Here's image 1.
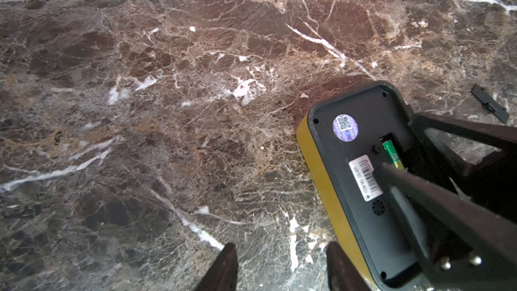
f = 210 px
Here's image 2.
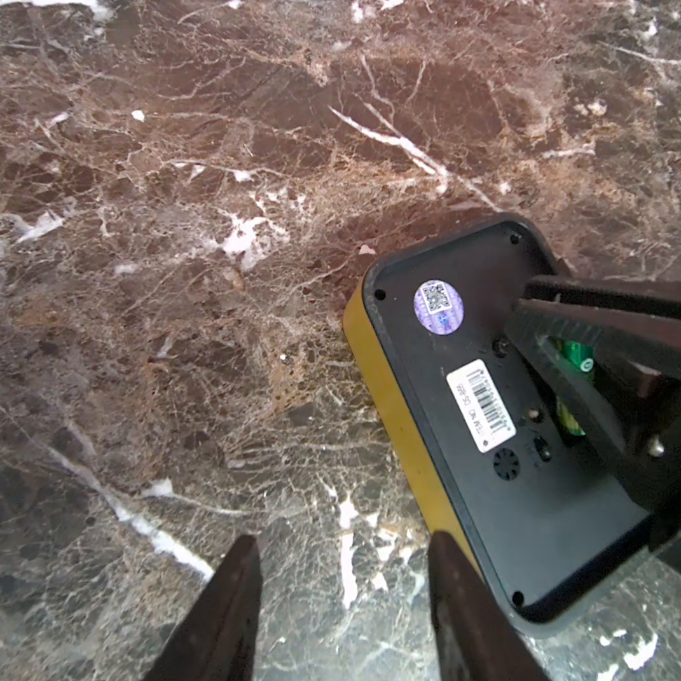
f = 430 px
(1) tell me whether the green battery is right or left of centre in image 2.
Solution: right
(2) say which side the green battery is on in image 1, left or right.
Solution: right
